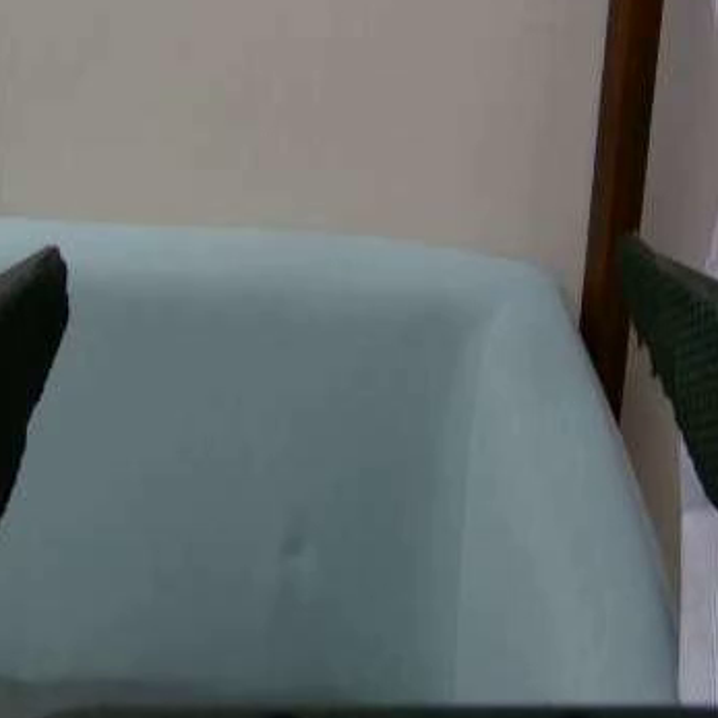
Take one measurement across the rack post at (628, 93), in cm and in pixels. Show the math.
True span: about 5.3 cm
Edges: (601, 91), (653, 96)
Span in pixels = sqrt((653 - 601)^2 + (96 - 91)^2) = 52 px
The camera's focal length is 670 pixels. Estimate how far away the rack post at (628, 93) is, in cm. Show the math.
Depth = focal length * true span / span in pixels = 670 * 5.3 / 52 = 68.3 cm
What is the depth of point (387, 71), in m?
0.71
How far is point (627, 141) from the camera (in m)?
0.70
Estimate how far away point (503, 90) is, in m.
0.70
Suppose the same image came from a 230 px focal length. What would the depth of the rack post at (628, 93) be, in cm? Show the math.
Depth = focal length * true span / span in pixels = 230 * 5.3 / 52 = 23.4 cm
